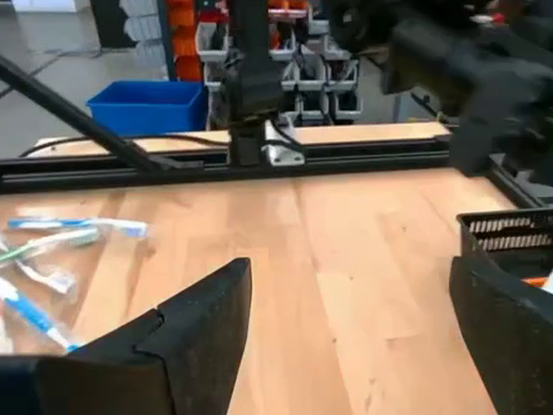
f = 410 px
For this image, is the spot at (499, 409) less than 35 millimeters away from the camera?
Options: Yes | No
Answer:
No
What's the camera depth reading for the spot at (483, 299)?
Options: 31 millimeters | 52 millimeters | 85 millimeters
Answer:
85 millimeters
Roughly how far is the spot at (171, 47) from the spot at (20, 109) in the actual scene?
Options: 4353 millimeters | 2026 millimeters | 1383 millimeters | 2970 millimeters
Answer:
1383 millimeters
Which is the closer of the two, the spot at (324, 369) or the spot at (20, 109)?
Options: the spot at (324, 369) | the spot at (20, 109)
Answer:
the spot at (324, 369)
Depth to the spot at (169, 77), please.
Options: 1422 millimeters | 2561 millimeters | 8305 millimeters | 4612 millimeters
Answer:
2561 millimeters
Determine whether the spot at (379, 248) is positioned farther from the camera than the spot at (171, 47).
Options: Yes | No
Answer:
No
